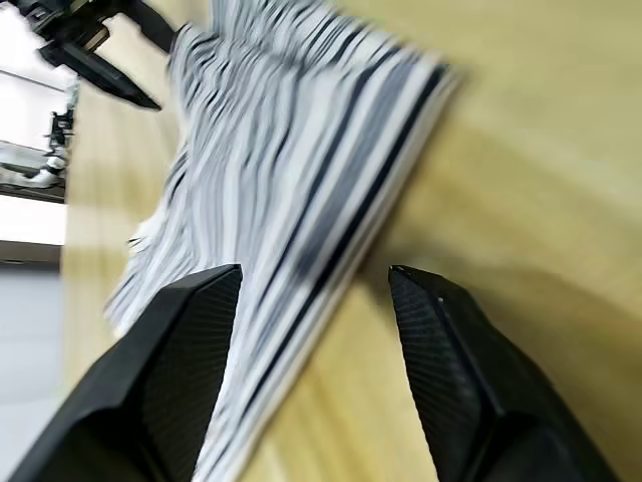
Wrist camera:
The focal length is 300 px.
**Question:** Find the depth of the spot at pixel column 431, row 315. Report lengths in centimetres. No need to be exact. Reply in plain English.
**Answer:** In this image, the depth of the spot at pixel column 431, row 315 is roughly 7 centimetres.

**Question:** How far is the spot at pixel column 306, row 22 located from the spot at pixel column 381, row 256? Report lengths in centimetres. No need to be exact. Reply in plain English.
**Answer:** The real-world distance between the spot at pixel column 306, row 22 and the spot at pixel column 381, row 256 is approximately 12 centimetres.

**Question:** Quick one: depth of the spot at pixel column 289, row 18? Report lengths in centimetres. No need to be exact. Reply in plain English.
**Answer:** The z-distance from the camera to the spot at pixel column 289, row 18 is 15 centimetres.

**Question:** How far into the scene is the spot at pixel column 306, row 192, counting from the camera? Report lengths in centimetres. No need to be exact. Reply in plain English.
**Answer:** The distance between the lens and the spot at pixel column 306, row 192 is 13 centimetres.

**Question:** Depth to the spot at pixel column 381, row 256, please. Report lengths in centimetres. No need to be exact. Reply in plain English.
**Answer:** From the lens, the spot at pixel column 381, row 256 is about 10 centimetres away.

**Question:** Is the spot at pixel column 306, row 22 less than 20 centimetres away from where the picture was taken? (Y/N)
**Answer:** Y

